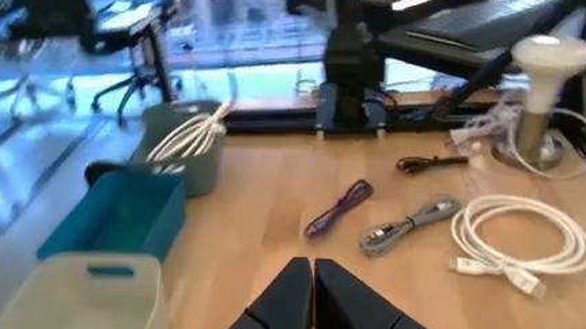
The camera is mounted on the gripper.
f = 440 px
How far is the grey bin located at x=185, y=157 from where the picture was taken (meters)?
0.620 m
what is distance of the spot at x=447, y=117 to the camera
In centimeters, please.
79.1 cm
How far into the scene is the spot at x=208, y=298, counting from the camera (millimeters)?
497 mm
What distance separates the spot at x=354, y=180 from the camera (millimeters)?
684 mm
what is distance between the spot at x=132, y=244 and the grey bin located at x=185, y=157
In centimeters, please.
14.1 cm
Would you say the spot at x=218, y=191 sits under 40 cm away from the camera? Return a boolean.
false
